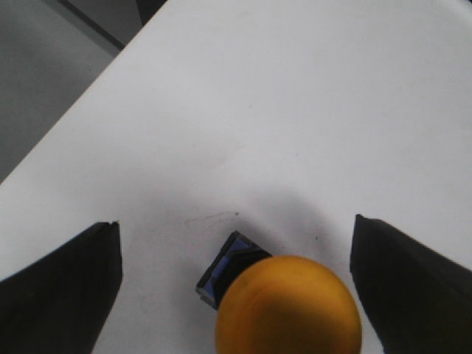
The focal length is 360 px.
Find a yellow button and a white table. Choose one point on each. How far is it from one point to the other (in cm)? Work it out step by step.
Yellow button: pixel (288, 310), depth ≈ 9.4 cm
White table: pixel (296, 110), depth ≈ 18.5 cm
Difference across the image ≈ 6.6 cm
Depth difference = 18.5 - 9.4 = 9.1 cm
Total distance = sqrt(difference across the image^2 + depth difference^2) = sqrt(6.6^2 + 9.1^2) = 11.2 cm
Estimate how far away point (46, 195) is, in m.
0.164
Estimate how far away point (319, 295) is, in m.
0.097
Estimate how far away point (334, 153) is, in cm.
18.4
